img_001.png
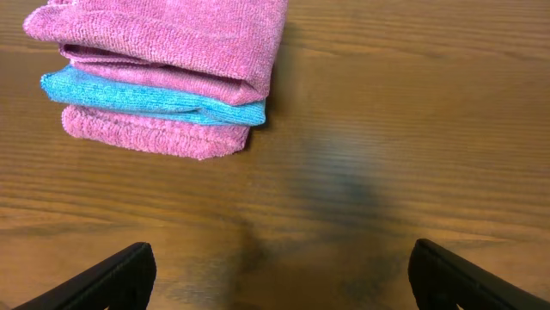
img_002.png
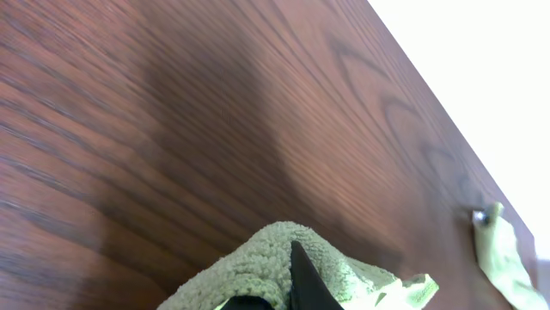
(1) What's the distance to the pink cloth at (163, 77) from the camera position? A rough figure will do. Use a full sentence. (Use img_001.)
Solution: The range from the camera to the pink cloth at (163, 77) is 19 cm.
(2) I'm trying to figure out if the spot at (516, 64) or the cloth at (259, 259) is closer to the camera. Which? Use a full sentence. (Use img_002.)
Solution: Between the spot at (516, 64) and the cloth at (259, 259), the one more in the foreground is the cloth at (259, 259).
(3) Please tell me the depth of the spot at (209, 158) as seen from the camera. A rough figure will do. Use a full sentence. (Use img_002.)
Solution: Seen from the camera, the spot at (209, 158) lies at a depth of 18 cm.
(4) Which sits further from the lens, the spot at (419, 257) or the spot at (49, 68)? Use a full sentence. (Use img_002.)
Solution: Between the spot at (419, 257) and the spot at (49, 68), the one that lies farther from the camera is the spot at (419, 257).
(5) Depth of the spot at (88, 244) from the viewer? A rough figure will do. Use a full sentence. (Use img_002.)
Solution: The distance between the lens and the spot at (88, 244) is 13 cm.
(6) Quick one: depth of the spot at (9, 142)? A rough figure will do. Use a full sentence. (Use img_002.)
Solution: The distance between the lens and the spot at (9, 142) is 12 cm.
